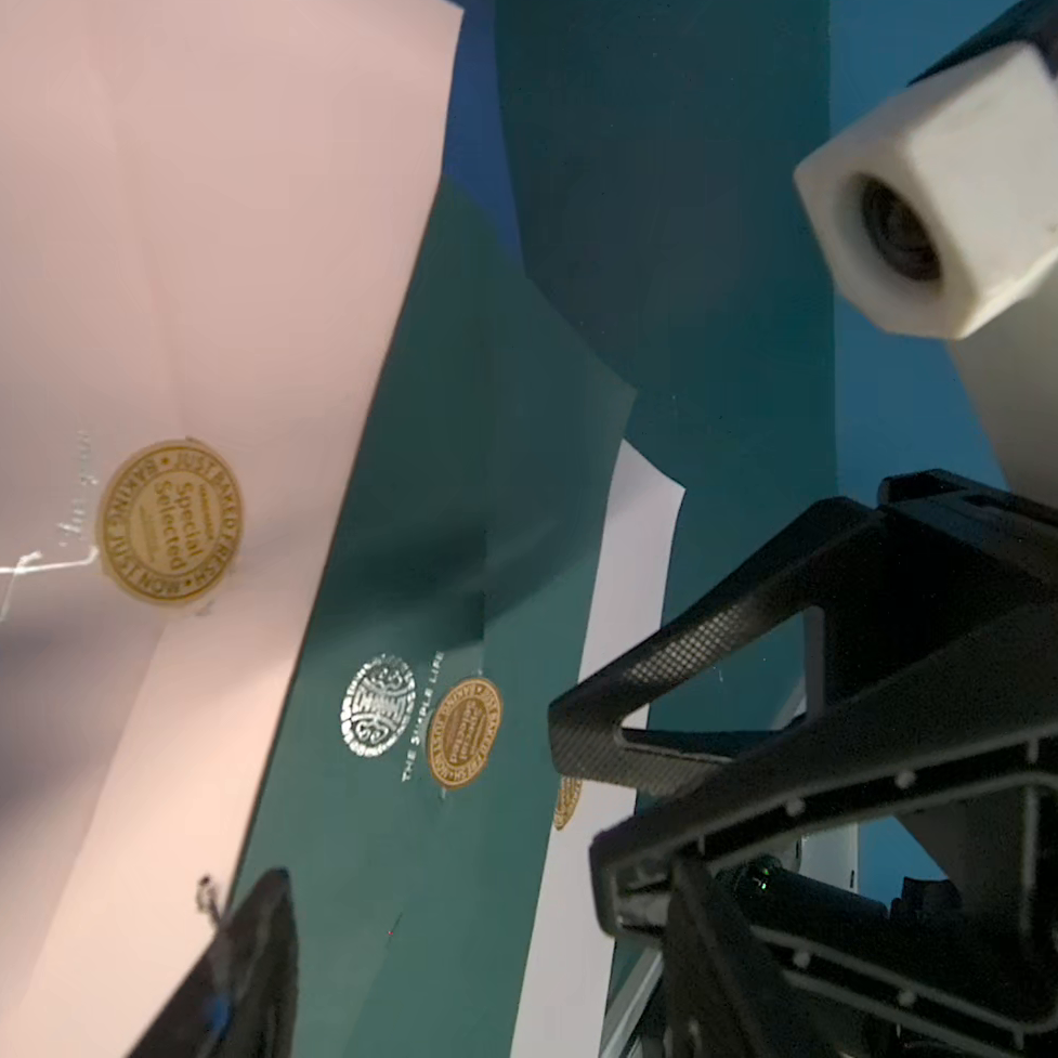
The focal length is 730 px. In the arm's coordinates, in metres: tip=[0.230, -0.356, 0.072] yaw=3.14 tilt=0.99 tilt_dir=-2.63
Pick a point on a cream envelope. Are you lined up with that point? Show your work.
Cream envelope: at (103, 86)
Going straight down, the gripper lands at: (214, 757)
Gap right in the picture ≈ -0.019 m
Gap up in the picture ≈ 0.104 m
Picture right, in the arm's axes = (cos(yaw), sin(yaw)) = (cos(3.14), sin(3.14)) = (-1.000, 0.002)
Picture up, in the arm's axes = (-sin(yaw), cos(yaw)) = (-0.002, -1.000)
Move = gap right × picture right + gap up × picture up = -0.019 × (-1.000, 0.002) + 0.104 × (-0.002, -1.000) = (0.019, -0.104) m
New position = tip + move = (0.230, -0.356) + (0.019, -0.104) = (0.249, -0.460) m
Distance to move = √(0.019² + (-0.104)²) = 0.106 m
Lined up (within 0.02 m)? 0.106 ≥ 0.02, so no
